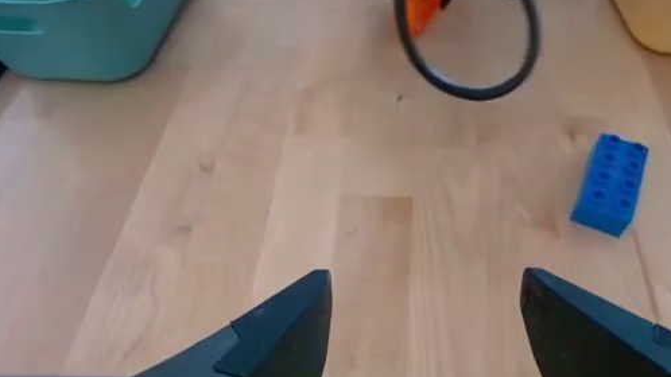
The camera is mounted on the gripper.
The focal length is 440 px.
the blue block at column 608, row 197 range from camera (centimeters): 26.4
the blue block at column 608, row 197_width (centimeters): 3.3
